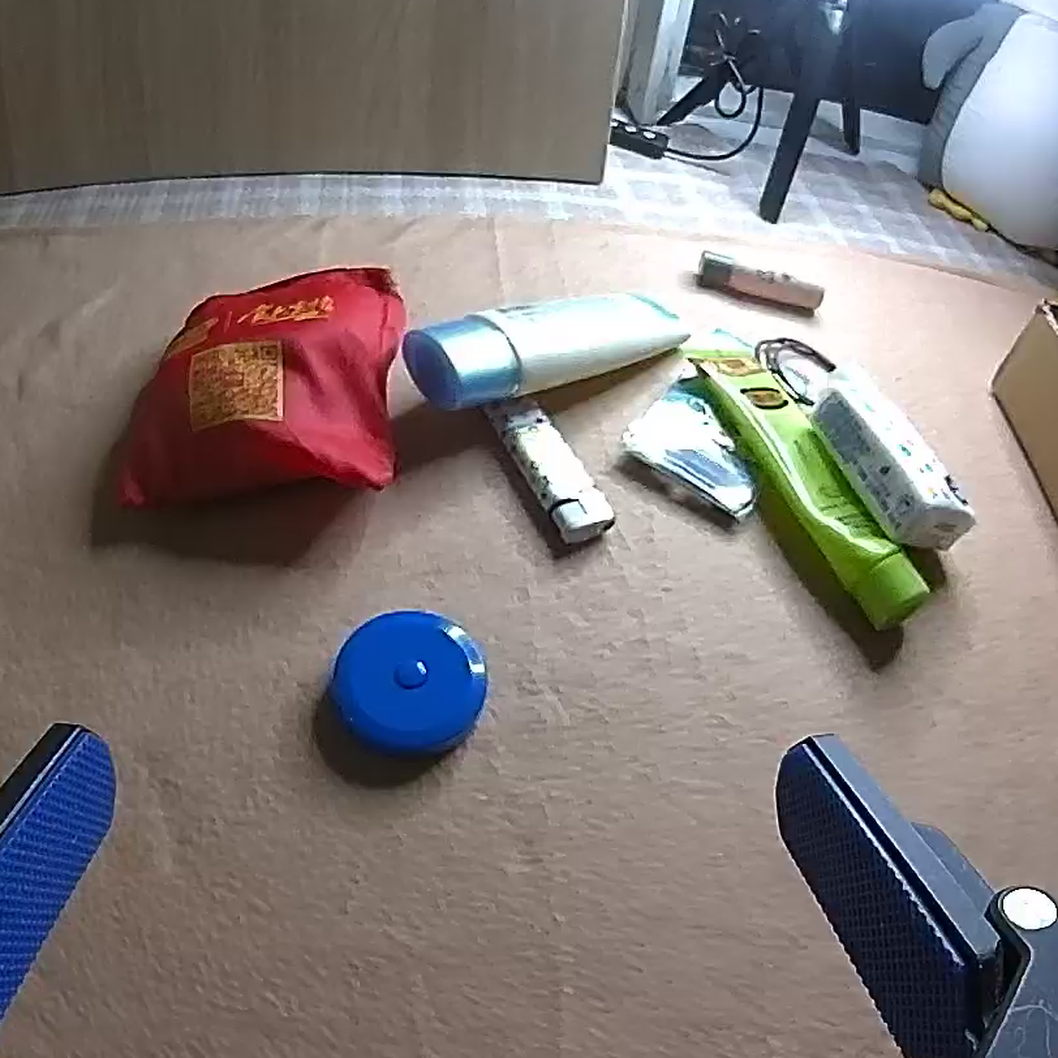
If this image were rotated a full 360 degrees, on which side of the red pouch would the blue packet seen at <691, 464> be, left or right?
Right.

Suppose the wrist-camera picture is spun 180 degrees. Of the green tube or the blue round disc, which ends up closer to the image's top?
The blue round disc.

Trimming a strip off just one side edge, which side, right or left, would you crop to cut out the blue cap seen at <450, 364> but keep the green tube?
Left.

To slide the blue cap seen at <450, 364> away from the red pouch, which way do I push it, left or right, from the camera's view?
Right.

After rotating the image a quarter turn to the left, would the blue round disc sit below or above the blue packet seen at <691, 464>?
Below.

From the camera's view, to catch the green tube before it topples sideways into the lighter, put the support on its right or left side?
Left.

